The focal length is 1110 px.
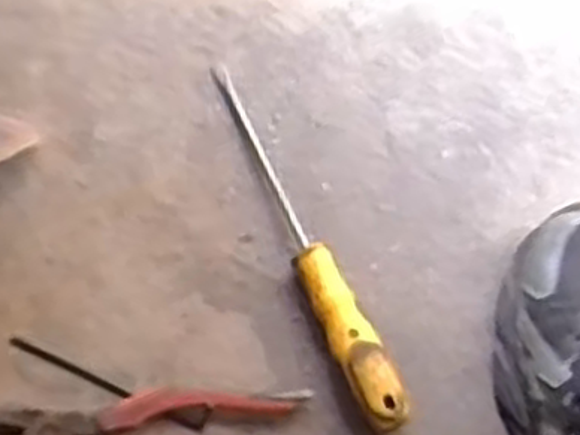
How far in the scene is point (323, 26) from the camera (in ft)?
2.386

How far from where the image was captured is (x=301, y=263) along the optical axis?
0.659 meters

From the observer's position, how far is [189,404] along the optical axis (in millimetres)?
630

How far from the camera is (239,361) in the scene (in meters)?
0.664

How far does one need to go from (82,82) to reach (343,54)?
0.548 feet

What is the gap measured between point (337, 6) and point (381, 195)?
136 millimetres

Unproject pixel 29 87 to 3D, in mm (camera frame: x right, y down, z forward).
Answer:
(-164, -82, 710)

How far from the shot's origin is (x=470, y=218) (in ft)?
2.276

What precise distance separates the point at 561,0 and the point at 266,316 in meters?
0.291

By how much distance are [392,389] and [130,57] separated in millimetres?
272

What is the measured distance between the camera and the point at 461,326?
0.673m

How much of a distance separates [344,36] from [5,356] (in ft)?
0.959

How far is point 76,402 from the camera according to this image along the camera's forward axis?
0.653 meters

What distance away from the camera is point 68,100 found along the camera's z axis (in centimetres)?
70.6

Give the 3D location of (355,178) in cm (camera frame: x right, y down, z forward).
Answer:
(4.1, -2.5, 69.6)

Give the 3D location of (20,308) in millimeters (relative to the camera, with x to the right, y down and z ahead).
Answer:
(-160, 54, 669)

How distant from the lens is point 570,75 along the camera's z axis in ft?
2.425

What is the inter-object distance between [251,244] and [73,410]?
143 millimetres
